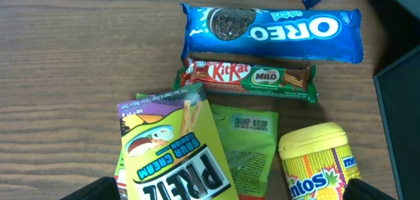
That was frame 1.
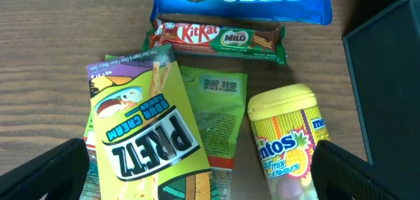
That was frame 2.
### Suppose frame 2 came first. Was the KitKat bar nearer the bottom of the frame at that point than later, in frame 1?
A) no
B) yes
A

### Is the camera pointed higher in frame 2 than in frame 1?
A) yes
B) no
B

